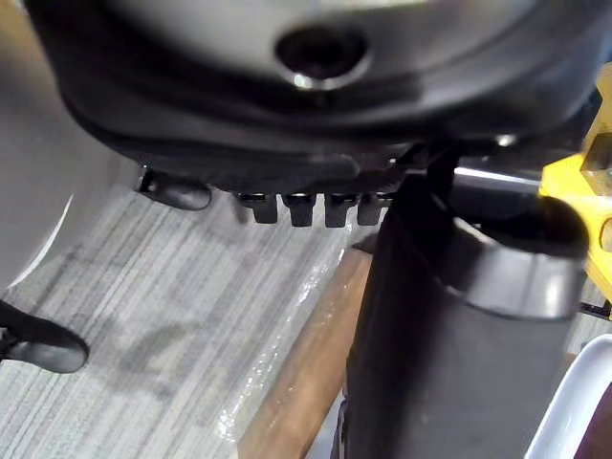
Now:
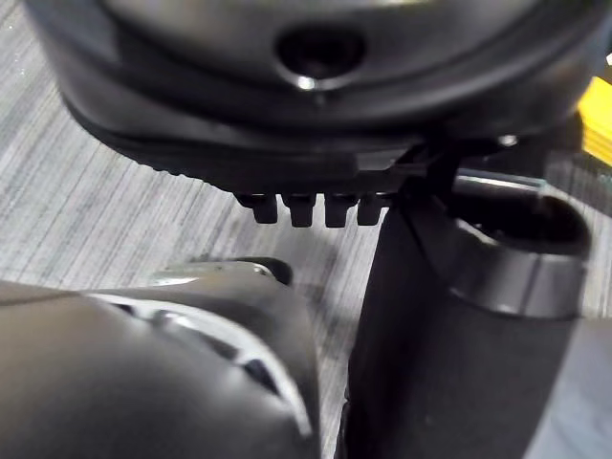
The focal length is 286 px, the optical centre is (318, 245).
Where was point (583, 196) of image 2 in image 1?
hidden
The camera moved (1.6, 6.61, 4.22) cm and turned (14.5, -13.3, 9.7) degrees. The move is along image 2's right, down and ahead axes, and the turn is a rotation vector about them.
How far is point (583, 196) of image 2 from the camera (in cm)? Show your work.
Match in image 1: hidden, so can't triangulate
Depth ≈ 69.6 cm
